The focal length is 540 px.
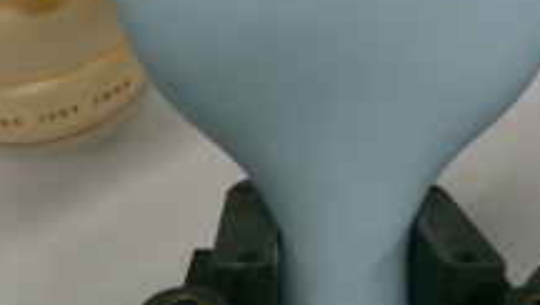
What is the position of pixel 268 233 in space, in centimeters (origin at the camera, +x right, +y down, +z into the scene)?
(0.0, 1.3, 8.6)

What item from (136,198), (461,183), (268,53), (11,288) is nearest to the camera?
(268,53)

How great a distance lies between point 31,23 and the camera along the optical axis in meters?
0.174

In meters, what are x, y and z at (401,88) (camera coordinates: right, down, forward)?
(0.019, -0.009, 0.077)

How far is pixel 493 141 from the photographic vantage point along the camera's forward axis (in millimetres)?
253

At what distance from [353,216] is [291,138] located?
0.052 ft

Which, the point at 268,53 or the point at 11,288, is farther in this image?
the point at 11,288

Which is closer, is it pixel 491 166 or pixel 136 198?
pixel 136 198

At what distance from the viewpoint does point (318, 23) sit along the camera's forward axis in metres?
0.075

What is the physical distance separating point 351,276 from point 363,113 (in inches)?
1.03

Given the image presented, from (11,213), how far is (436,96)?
17.4 cm

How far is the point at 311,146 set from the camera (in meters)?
0.081

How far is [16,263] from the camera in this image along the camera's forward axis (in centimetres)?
18.9

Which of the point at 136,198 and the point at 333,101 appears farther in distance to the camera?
the point at 136,198

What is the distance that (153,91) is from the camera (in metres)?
0.249

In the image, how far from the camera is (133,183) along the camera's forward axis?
0.215 metres

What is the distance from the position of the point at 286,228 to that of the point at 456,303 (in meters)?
0.029

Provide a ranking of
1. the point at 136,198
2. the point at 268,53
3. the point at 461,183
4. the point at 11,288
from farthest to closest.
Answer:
the point at 461,183
the point at 136,198
the point at 11,288
the point at 268,53

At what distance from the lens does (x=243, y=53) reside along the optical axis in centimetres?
7.8

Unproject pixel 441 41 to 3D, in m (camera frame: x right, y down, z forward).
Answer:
(0.024, -0.015, 0.075)

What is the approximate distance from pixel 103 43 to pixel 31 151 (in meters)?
0.057

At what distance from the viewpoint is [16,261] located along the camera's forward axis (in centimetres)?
19.0
